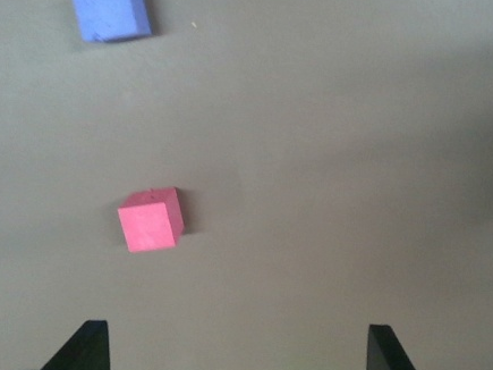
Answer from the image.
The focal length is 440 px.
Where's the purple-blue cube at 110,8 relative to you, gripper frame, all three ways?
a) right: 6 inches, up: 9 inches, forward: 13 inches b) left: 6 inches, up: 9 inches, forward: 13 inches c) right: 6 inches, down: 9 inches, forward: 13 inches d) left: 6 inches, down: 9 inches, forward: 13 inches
b
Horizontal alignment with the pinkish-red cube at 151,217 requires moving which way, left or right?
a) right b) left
b
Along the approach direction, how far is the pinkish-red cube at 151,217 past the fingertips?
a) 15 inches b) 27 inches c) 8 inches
a
